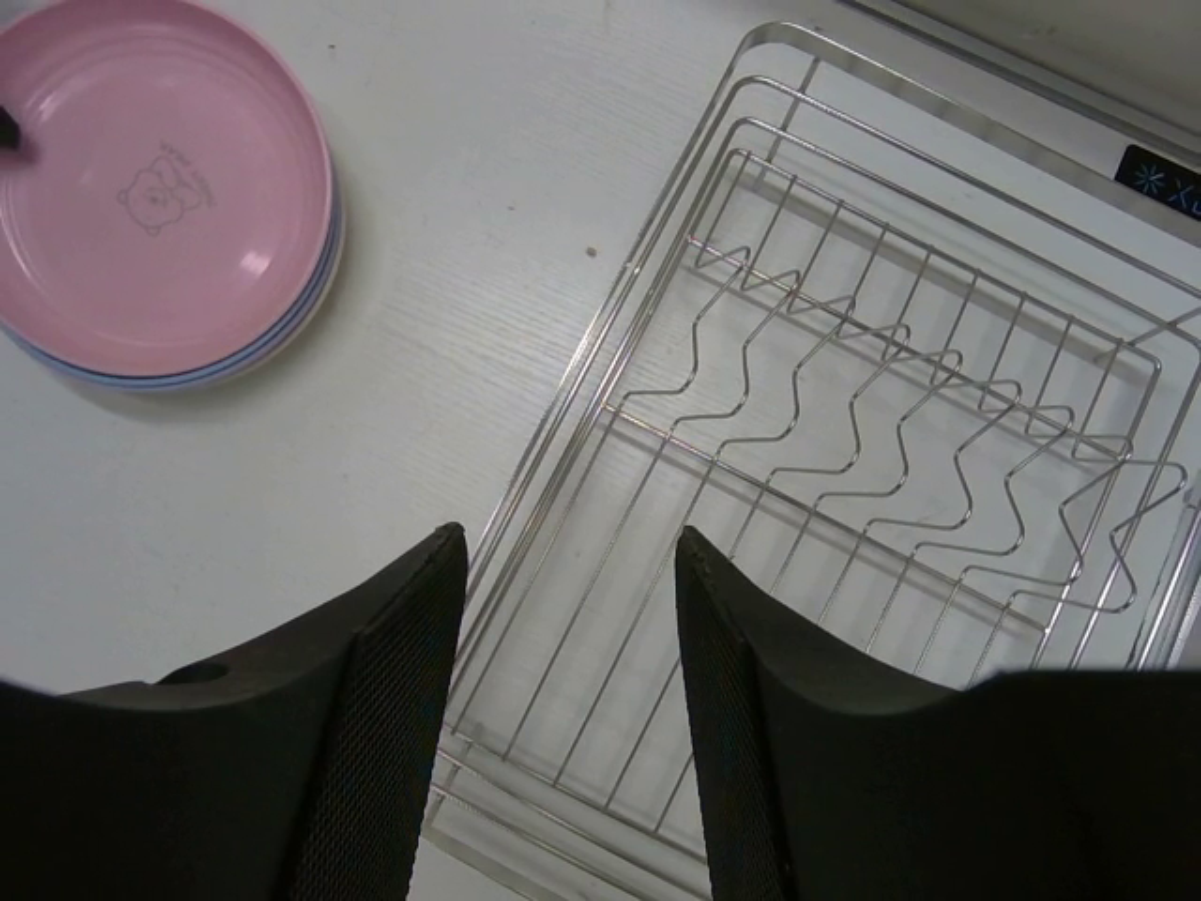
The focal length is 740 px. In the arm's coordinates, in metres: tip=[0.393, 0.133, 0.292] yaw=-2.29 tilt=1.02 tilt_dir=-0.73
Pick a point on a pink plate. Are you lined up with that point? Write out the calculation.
Pink plate: pixel (169, 188)
Going straight down, the gripper lands at: (583, 554)
Gap right in the picture ~ -0.249 m
Gap up in the picture ~ 0.213 m
Picture right, in the arm's axes = (cos(yaw), sin(yaw)) = (cos(-2.29), sin(-2.29)) = (-0.659, -0.752)
Picture up, in the arm's axes = (-sin(yaw), cos(yaw)) = (0.752, -0.659)
Move = gap right * picture right + gap up * picture up = -0.249 * (-0.659, -0.752) + 0.213 * (0.752, -0.659) = (0.324, 0.047) m
New position = tip + move = (0.393, 0.133) + (0.324, 0.047) = (0.717, 0.180) m
Distance to move = sqrt(0.324**2 + 0.047**2) = 0.327 m
Lined up (within 0.02 m)? 0.327 >= 0.02, so no
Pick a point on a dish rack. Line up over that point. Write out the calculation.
Dish rack: pixel (911, 393)
Going straight down, the gripper lands at: (583, 554)
Gap right in the picture ~ 0.193 m
Gap up in the picture ~ 0.096 m
Picture right, in the arm's axes = (cos(yaw), sin(yaw)) = (cos(-2.29), sin(-2.29)) = (-0.659, -0.752)
Picture up, in the arm's axes = (-sin(yaw), cos(yaw)) = (0.752, -0.659)
Move = gap right * picture right + gap up * picture up = 0.193 * (-0.659, -0.752) + 0.096 * (0.752, -0.659) = (-0.055, -0.208) m
New position = tip + move = (0.393, 0.133) + (-0.055, -0.208) = (0.338, -0.075) m
Distance to move = sqrt((-0.055)**2 + (-0.208)**2) = 0.215 m
Lined up before moving (within 0.02 m)? 0.215 >= 0.02, so no
